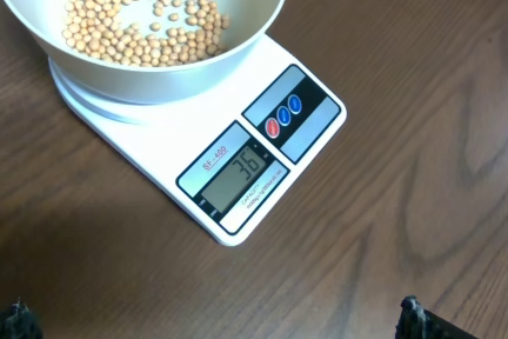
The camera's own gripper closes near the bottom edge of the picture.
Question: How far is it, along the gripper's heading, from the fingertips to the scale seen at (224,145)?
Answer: Approx. 19 cm.

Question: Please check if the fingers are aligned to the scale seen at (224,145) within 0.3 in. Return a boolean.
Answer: False

